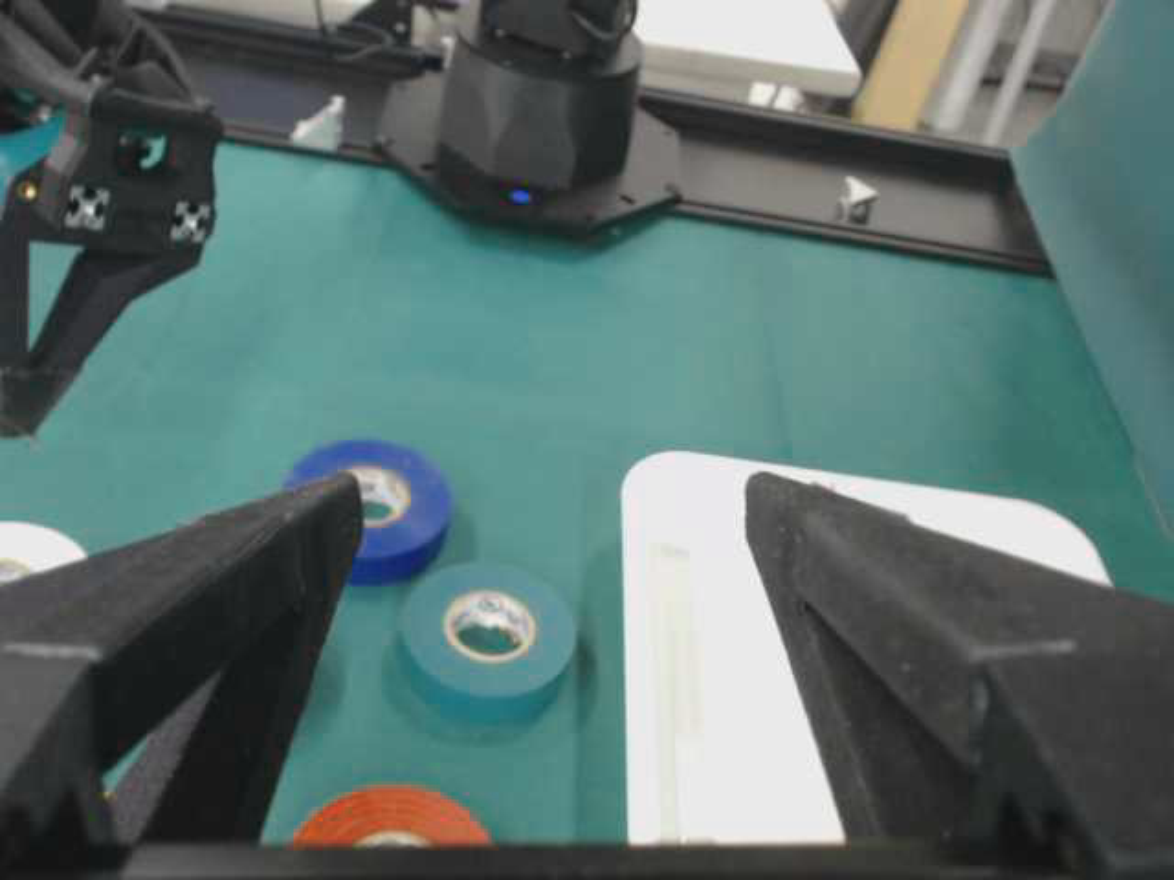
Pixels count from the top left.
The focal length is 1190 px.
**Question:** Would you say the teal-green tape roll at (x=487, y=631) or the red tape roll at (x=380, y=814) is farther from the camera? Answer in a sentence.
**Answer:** Depth comparison of the teal-green tape roll at (x=487, y=631) and the red tape roll at (x=380, y=814): the farther is the teal-green tape roll.

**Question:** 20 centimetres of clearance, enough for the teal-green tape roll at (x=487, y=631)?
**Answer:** Yes

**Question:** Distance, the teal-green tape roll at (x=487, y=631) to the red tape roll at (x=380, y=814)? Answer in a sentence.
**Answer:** The estimated distance from the red tape roll at (x=380, y=814) to the teal-green tape roll at (x=487, y=631) is 10.4 centimetres.

